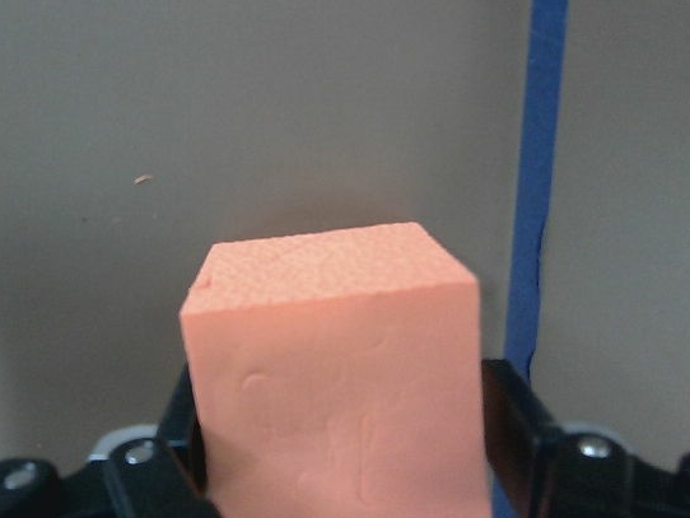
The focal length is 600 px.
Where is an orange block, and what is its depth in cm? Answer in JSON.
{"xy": [332, 343], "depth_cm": 11.4}
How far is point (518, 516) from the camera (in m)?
0.12
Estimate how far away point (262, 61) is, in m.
0.16
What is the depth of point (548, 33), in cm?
16.4
